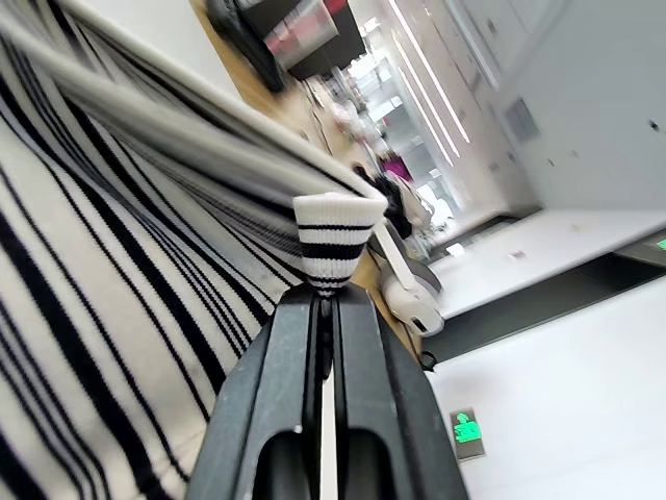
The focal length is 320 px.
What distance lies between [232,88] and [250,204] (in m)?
0.461

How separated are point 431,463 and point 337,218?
0.053m

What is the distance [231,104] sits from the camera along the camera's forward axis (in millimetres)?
87

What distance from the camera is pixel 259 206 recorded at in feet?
0.298

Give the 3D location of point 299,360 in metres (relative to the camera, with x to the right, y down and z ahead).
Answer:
(-0.007, 0.019, 0.065)

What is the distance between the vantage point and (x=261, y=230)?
0.097 metres

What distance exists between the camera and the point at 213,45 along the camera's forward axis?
1.590 feet

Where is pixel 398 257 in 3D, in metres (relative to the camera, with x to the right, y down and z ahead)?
(0.131, -0.022, 0.616)

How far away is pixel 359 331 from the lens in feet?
0.229

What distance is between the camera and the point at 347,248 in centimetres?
8.1

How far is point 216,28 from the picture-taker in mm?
527

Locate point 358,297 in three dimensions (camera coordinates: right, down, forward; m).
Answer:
(0.007, 0.007, 0.080)

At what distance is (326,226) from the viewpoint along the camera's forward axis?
0.078m

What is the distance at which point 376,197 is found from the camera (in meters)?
0.089
